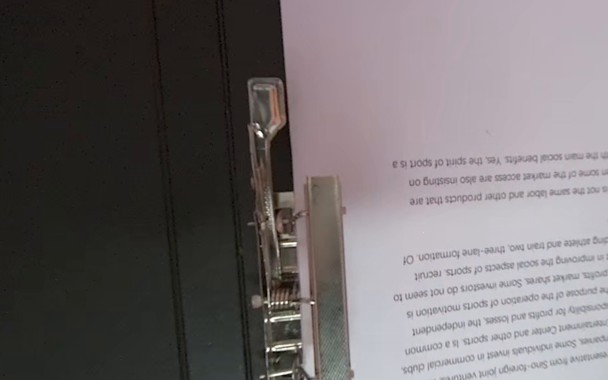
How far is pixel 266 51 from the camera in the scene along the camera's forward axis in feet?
0.521

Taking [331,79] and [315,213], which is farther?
[331,79]

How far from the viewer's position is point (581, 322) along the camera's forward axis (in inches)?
6.28

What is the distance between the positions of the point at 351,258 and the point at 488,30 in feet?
0.311

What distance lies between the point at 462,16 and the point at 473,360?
0.403 feet

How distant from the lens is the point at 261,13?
159 millimetres

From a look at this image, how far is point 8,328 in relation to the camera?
159mm

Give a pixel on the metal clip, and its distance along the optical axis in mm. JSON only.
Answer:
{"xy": [329, 300], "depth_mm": 141}

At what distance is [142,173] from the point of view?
159mm

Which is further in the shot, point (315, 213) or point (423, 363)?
point (423, 363)

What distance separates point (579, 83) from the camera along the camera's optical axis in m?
0.159

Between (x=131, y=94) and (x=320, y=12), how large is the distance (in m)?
0.066

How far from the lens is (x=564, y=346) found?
16.0 cm

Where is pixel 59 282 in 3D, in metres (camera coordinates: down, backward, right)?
(0.028, -0.159, -0.074)

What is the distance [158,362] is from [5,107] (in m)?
0.086

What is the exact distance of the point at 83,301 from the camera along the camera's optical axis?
159mm

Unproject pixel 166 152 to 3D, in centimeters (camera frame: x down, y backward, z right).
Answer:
(-1.1, -15.9, -4.2)
